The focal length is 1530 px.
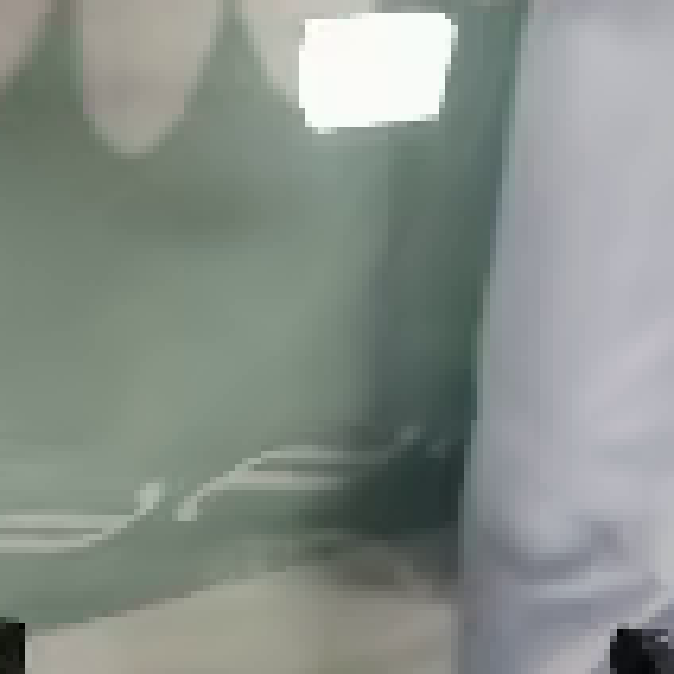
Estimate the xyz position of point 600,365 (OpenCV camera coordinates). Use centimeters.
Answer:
(3.9, 0.4, 22.4)

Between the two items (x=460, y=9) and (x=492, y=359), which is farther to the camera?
(x=492, y=359)

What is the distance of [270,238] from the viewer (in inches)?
7.25

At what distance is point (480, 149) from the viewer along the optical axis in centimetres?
18.8

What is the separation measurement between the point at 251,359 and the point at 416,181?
0.03 m

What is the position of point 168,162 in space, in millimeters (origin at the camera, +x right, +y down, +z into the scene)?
(-19, -19, 171)

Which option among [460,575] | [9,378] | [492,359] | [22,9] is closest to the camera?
[22,9]

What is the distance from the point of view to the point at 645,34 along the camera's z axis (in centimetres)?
18.5

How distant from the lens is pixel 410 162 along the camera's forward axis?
18.4 cm

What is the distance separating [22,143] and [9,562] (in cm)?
6.7

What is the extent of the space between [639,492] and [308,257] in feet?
0.29

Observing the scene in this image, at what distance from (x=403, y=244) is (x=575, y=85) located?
2.8 cm

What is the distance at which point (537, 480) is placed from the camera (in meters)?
0.24

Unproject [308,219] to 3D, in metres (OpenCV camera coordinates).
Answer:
(-0.003, -0.014, 0.184)

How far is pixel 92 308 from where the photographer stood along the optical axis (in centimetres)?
18.0

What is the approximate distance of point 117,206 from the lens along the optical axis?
17.2 centimetres

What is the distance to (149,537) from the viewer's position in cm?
21.1

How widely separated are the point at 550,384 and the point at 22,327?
8.1cm

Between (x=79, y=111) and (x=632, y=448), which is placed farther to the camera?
(x=632, y=448)

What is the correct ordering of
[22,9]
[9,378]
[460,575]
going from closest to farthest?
1. [22,9]
2. [9,378]
3. [460,575]

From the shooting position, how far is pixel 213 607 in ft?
0.75

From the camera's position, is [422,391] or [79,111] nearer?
[79,111]
